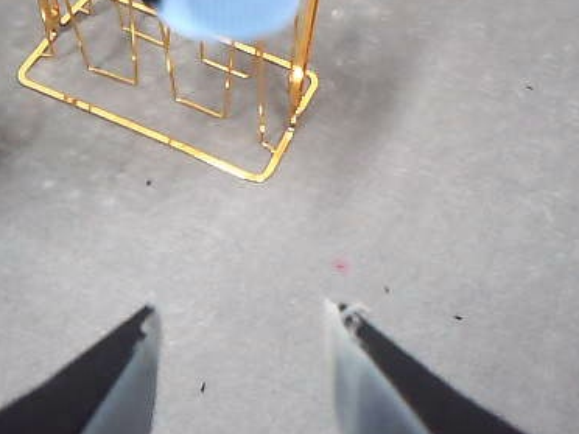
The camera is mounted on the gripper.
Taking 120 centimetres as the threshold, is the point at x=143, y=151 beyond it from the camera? no
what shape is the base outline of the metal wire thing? a rectangle with rounded corners
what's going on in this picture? a robot gripper's two fingers are reaching over a grey surface towards a gold wire stand with something light blue at the top edge of the view.
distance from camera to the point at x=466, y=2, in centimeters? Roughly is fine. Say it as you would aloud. sixty-eight centimetres
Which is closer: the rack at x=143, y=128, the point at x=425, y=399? the point at x=425, y=399
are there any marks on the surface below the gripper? yes, it has a few small dark specks and a faint pinkish-red spot.
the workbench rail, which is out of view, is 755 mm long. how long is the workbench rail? 755 mm
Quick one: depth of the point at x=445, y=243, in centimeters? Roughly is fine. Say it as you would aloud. fifty-four centimetres
